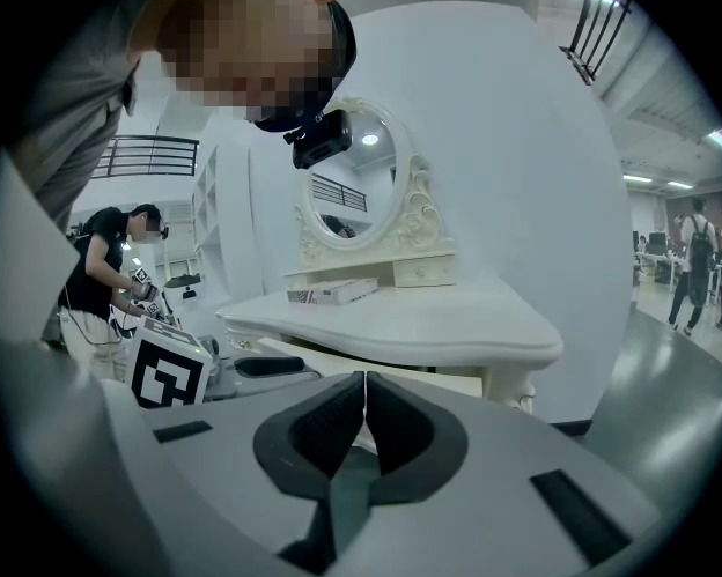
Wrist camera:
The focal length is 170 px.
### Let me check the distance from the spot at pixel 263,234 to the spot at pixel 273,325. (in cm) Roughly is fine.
96

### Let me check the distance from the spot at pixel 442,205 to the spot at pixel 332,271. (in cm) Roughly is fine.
44

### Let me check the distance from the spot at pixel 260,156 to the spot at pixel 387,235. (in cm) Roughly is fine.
115

